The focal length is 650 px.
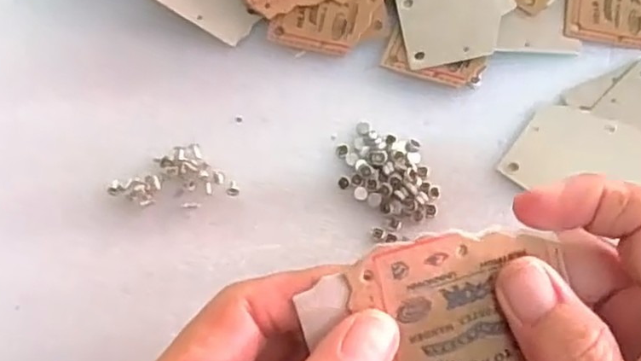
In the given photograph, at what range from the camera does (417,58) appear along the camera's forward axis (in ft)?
1.079

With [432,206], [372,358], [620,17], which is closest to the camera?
[372,358]

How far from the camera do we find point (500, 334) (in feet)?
0.635

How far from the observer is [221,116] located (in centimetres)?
33.3

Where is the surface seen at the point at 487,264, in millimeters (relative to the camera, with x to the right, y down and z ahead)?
(51, 25, 193)

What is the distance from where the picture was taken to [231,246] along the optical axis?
304 mm

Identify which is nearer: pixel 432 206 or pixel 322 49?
pixel 432 206

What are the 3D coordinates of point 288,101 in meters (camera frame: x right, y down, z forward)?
(-0.015, -0.039, 0.333)

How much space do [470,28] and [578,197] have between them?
0.508ft

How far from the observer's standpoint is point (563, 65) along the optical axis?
0.325 m

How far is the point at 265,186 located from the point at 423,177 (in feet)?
0.247

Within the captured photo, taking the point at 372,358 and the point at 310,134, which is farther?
the point at 310,134

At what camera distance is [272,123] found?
329mm

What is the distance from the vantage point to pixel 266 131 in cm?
32.8

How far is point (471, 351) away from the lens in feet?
0.633

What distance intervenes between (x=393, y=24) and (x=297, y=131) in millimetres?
75

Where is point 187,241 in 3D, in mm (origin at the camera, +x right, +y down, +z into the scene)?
(-61, 29, 305)

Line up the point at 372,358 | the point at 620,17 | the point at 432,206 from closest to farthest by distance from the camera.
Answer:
the point at 372,358 → the point at 432,206 → the point at 620,17

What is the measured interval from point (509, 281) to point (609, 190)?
0.139 feet

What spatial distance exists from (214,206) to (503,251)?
15.9 cm

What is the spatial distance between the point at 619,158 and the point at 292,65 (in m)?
0.167

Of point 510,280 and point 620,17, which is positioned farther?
point 620,17

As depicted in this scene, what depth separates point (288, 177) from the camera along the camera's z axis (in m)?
0.316
